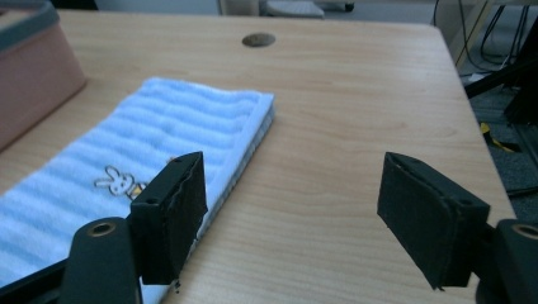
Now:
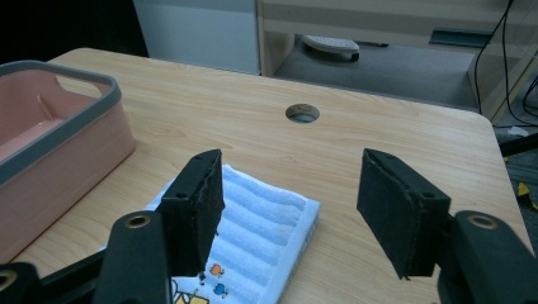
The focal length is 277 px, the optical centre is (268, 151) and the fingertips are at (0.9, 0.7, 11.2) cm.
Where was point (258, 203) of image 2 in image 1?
[213, 106]
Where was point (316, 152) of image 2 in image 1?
[273, 68]
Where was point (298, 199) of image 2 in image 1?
[253, 94]
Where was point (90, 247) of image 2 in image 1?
[41, 165]
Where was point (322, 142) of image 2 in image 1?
[279, 59]
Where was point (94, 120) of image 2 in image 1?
[30, 39]
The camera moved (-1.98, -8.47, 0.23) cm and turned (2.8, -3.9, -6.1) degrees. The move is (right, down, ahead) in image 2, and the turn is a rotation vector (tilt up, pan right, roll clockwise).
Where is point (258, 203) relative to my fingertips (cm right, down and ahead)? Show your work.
Same point in image 1: (213, 106)
Lens distortion: small
Corrected for the turn = (213, 106) rotated by (-2.8, 3.9, 6.1) degrees = (237, 116)
Disparity in y = 116 - 203 = -87 px
Pixels from centre = 116 - 151 = -35 px
Depth = (focal length * move down - pixels from centre * move ahead) / disparity = (277 * (-8.47) - (-35) * 0.23) / (-87) = (-2346.19 - (-8.05)) / (-87) = -2338.14 / (-87) = 26.9 cm
Right of the camera = (x - centre x) * depth / focal length = (258 - 268) * 26.9 / 277 = -1.0 cm
Down from the camera = (y - centre y) * depth / focal length = (203 - 151) * 26.9 / 277 = 5.0 cm
Offset = (right, down, depth) - fingertips = (-1.0, 5.0, 26.9) - (0.9, 0.7, 11.2) = (-1.9, 4.3, 15.7) cm
Between the fingers? no
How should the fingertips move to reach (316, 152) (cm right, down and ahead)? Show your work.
Same point in image 1: (273, 68)
Lens distortion: small
Corrected for the turn = (273, 68) rotated by (-2.8, 3.9, 6.1) degrees = (300, 84)
Disparity in y = 84 - 152 = -68 px
Pixels from centre = 84 - 151 = -67 px
Depth = (focal length * move down - pixels from centre * move ahead) / disparity = (277 * (-8.47) - (-67) * 0.23) / (-68) = (-2346.19 - (-15.41)) / (-68) = -2330.78 / (-68) = 34.3 cm
Right of the camera = (x - centre x) * depth / focal length = (316 - 268) * 34.3 / 277 = 5.9 cm
Down from the camera = (y - centre y) * depth / focal length = (152 - 151) * 34.3 / 277 = 0.1 cm
Offset = (right, down, depth) - fingertips = (5.9, 0.1, 34.3) - (0.9, 0.7, 11.2) = (5.0, -0.6, 23.1) cm
Between the fingers? no
